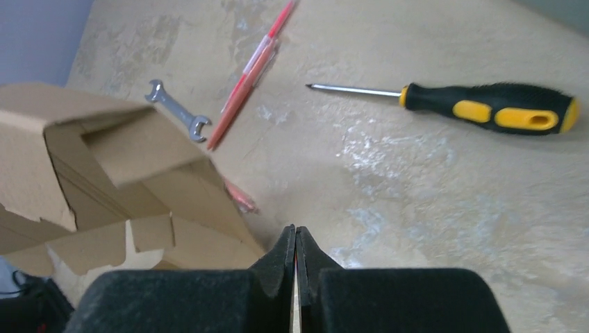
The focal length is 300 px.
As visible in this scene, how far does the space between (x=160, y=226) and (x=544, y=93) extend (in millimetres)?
332

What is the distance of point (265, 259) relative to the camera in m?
0.10

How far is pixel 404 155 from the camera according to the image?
235 mm

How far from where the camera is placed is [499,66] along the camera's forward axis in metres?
0.21

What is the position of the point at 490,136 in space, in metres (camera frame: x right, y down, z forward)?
(0.131, -0.024, 0.206)

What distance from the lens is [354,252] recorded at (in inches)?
9.56

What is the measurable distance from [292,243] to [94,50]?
0.71 metres

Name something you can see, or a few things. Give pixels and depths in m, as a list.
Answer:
- screwdriver (486, 107): 0.187 m

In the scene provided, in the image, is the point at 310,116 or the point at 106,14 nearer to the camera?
the point at 310,116

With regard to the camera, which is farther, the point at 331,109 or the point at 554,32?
the point at 331,109

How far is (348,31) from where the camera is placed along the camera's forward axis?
0.28 meters

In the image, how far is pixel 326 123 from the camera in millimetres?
279

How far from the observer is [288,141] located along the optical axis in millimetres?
300

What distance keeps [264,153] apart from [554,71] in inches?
9.41

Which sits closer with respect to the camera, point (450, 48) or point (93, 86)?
point (450, 48)

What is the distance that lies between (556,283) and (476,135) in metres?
0.10

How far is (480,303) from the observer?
0.106 ft

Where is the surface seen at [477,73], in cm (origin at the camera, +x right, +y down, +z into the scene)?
(12.9, -7.1, 21.7)
